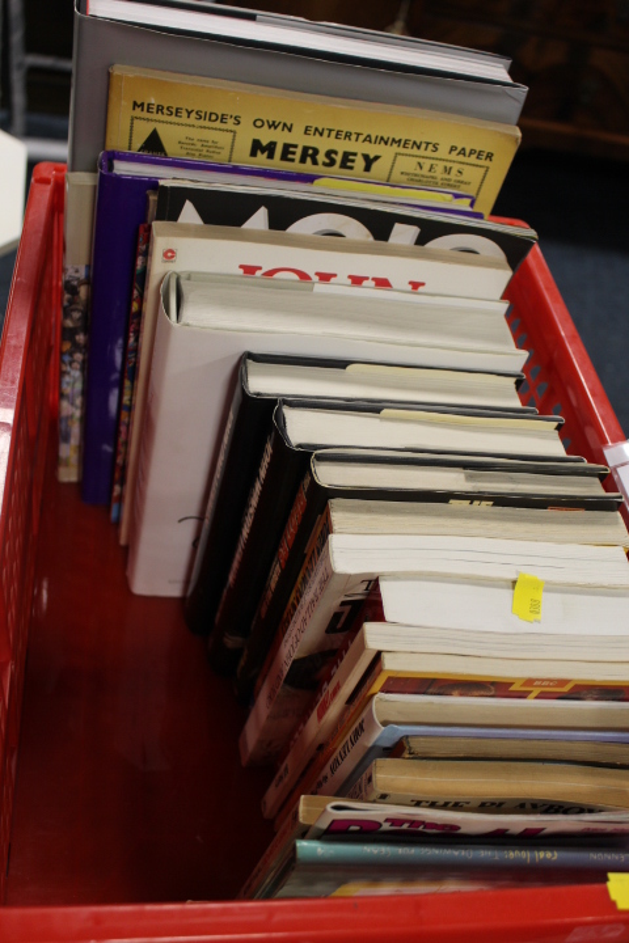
Out of the black book cover @ (315,510) and the purple book cover @ (121,284), closest to the camera is the black book cover.
Edge to edge, the purple book cover @ (121,284) spans 8.2 inches.
Taking depth into account, the purple book cover @ (121,284) and the black book cover @ (315,510) are 7.5 inches apart.
